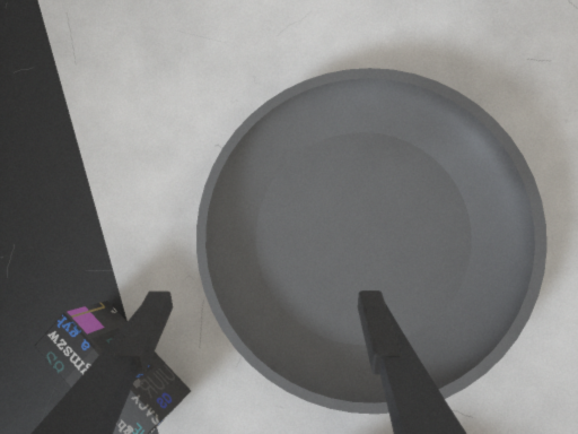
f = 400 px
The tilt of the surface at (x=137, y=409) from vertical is 90 degrees.
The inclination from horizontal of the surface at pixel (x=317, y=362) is 24 degrees.
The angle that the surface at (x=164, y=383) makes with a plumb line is 0 degrees.
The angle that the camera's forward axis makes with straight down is 8 degrees.
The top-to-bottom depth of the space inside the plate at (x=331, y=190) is 1.6 centimeters.
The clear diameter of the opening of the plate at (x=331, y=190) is 14.5 centimeters.
